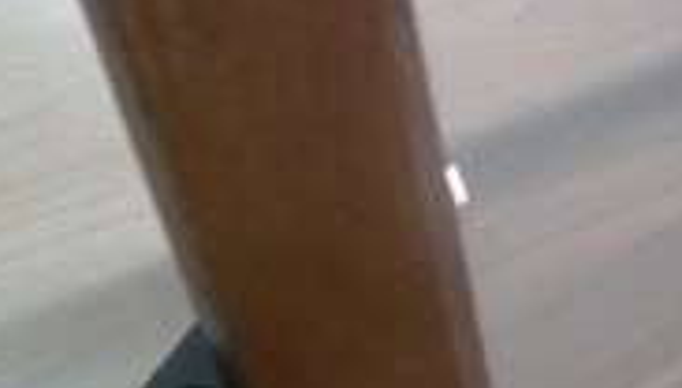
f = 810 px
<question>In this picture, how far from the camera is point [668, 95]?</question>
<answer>The camera's distance to point [668, 95] comes out to 22.8 cm.</answer>
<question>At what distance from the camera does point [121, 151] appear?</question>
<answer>In this image, the depth of point [121, 151] is roughly 18.2 cm.</answer>
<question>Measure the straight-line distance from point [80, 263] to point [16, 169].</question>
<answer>The vector from point [80, 263] to point [16, 169] has a length of 2.5 cm.</answer>
